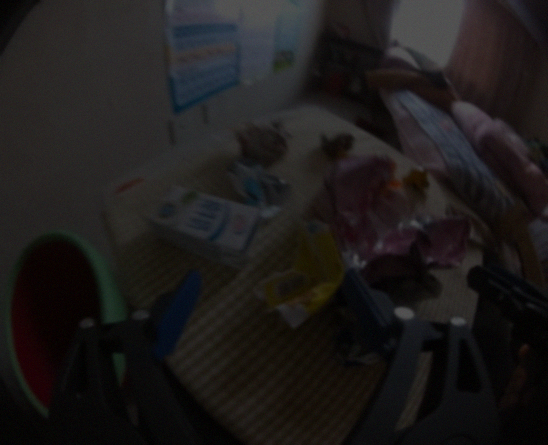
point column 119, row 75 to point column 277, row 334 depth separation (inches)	5.4
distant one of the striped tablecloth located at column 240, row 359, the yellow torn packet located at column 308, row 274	yellow torn packet
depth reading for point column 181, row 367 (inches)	5.3
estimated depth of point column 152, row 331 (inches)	2.4
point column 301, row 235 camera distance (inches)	8.1
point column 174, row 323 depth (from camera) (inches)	2.8
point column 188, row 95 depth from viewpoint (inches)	22.4
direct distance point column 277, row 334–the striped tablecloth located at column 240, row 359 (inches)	1.6
